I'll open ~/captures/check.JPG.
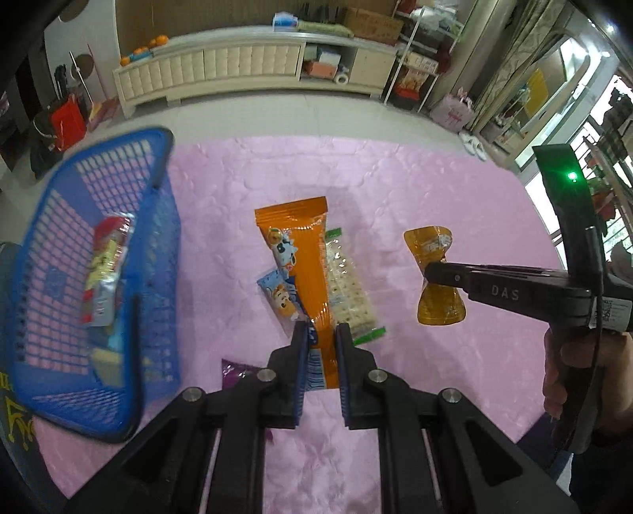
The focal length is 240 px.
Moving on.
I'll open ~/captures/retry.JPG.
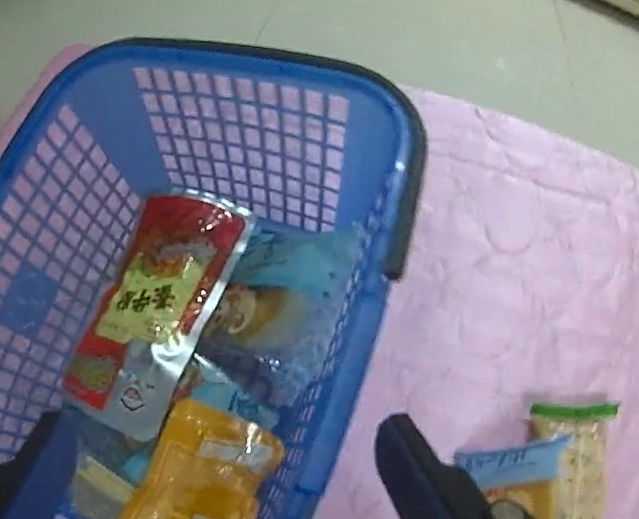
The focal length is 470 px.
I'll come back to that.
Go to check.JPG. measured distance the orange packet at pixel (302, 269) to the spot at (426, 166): 414 mm
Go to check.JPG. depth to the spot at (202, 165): 318 mm
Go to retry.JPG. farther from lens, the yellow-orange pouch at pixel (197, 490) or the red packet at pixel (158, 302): the red packet
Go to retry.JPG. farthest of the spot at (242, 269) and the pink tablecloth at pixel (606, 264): the pink tablecloth at pixel (606, 264)
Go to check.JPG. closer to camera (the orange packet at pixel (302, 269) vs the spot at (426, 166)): the orange packet at pixel (302, 269)
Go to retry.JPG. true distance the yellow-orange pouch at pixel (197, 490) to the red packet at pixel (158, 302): 96 mm
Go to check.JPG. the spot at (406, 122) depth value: 1237 mm
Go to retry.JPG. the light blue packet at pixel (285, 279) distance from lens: 222 mm
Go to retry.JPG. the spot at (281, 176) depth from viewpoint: 243 mm
